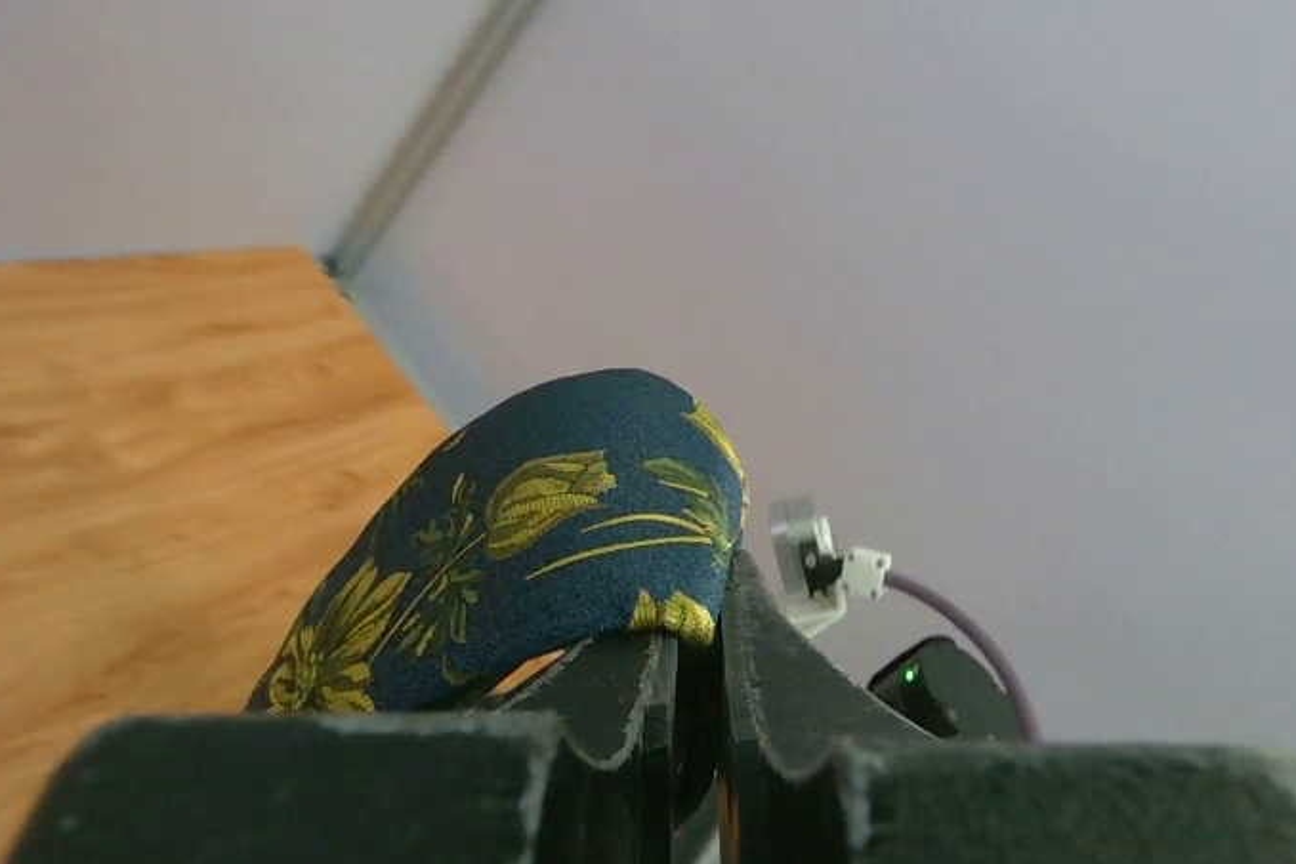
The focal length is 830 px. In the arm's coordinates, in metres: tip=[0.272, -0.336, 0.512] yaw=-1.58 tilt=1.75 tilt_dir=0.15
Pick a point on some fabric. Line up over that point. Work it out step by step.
Fabric: at (537, 534)
Spot straight below the gripper: below the image
Offset right in the image ≈ -0.035 m
Offset up in the image ≈ -0.023 m, ignoring height (the point only appears above the landing spot because of the viewpoint)
Image right, in the arm's axes = (cos(yaw), sin(yaw)) = (cos(-1.58), sin(-1.58)) = (-0.009, -1.000)
Image up, in the arm's axes = (-sin(yaw), cos(yaw)) = (1.000, -0.009)
Move = offset right × image right + offset up × image up = -0.035 × (-0.009, -1.000) + (-0.023) × (1.000, -0.009) = (-0.023, 0.035) m
Target = tip + move = (0.272, -0.336) + (-0.023, 0.035) = (0.249, -0.301) m
Distance to move = √((-0.023)² + 0.035²) = 0.042 m
Already lined up (within 0.02 m)? 0.042 ≥ 0.02, so no
